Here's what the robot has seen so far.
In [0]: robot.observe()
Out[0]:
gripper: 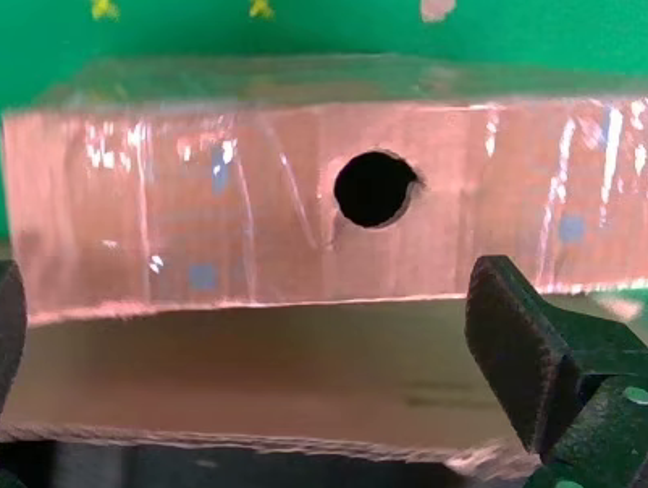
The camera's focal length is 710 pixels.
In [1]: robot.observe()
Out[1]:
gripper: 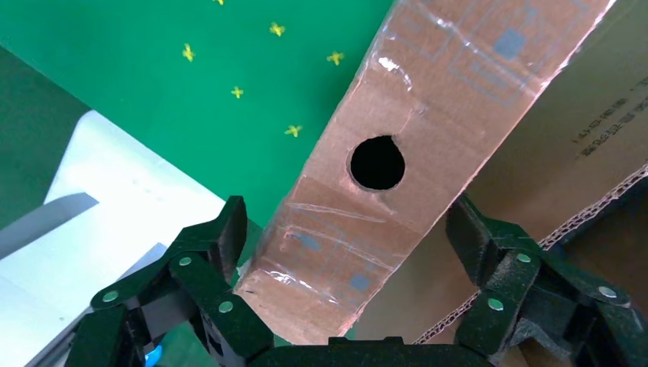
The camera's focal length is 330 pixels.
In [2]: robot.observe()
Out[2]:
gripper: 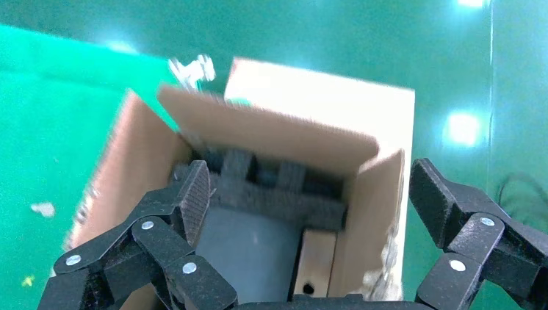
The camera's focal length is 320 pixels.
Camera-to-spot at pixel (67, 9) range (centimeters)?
About 52.3 centimeters.
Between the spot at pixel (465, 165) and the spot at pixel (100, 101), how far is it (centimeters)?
They're about 57.8 centimeters apart.
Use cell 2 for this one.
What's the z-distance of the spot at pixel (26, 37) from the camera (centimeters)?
51.5 centimeters from the camera.
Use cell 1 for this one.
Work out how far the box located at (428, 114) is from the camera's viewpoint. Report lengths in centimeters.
It's 10.5 centimeters away.
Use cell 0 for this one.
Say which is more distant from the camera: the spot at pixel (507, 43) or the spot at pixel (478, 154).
My answer is the spot at pixel (507, 43).
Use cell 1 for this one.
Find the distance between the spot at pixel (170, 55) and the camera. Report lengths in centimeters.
Close to 35.6 centimeters.
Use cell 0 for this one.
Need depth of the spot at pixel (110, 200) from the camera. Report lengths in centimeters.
It's about 16.5 centimeters away.
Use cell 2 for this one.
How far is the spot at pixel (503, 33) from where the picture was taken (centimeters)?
I'd estimate 51.9 centimeters.
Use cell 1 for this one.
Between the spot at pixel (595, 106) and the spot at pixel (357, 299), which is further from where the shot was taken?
The spot at pixel (595, 106) is the farther one.
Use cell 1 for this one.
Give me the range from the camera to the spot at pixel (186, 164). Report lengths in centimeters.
The camera is 41.0 centimeters from the spot at pixel (186, 164).
